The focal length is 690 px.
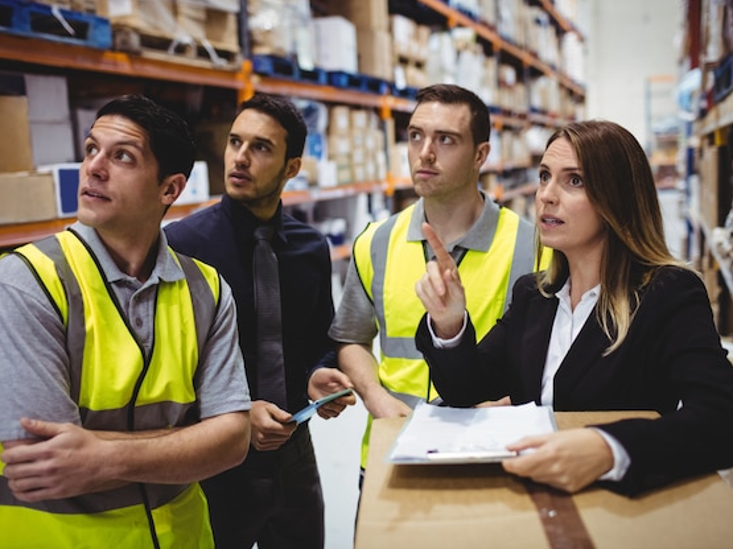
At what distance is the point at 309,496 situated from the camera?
7.67 feet

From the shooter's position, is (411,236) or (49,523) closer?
(49,523)

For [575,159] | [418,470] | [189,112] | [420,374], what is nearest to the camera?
[418,470]

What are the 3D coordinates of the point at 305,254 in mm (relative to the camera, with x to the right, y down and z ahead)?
(-211, -71, 2390)

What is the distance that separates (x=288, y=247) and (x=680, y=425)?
146 centimetres

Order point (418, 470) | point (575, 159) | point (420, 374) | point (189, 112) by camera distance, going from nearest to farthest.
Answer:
1. point (418, 470)
2. point (575, 159)
3. point (420, 374)
4. point (189, 112)

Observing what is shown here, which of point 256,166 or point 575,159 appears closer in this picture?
point 575,159

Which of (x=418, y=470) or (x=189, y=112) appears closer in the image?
(x=418, y=470)

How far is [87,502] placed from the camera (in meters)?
1.40

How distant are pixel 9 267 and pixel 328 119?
3.72m

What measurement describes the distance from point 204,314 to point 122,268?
0.70 ft

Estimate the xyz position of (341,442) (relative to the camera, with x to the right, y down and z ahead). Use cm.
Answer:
(-14, 95, 391)

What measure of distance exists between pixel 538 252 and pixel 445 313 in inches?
16.2

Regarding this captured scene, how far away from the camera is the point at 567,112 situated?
14448mm

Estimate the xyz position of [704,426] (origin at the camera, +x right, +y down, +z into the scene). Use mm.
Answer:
(591, 267, 1213)

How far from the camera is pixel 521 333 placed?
168 centimetres

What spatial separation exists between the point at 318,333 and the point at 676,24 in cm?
1877

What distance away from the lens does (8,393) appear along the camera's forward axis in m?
1.30

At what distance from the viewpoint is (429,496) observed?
3.68ft

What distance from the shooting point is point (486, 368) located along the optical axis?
170 centimetres

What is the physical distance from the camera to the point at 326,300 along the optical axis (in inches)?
98.1

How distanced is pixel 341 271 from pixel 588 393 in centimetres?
456

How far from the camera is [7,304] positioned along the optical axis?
1325mm
